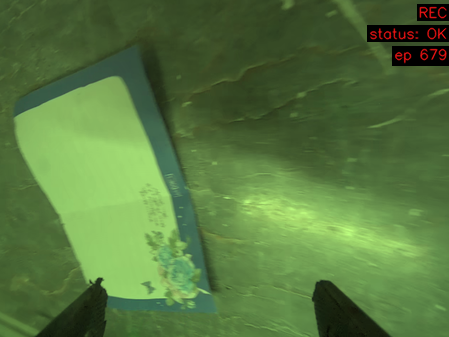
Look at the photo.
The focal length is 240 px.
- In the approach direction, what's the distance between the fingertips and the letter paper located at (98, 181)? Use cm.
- 8.7 centimeters.
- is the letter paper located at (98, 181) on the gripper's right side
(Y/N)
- N.
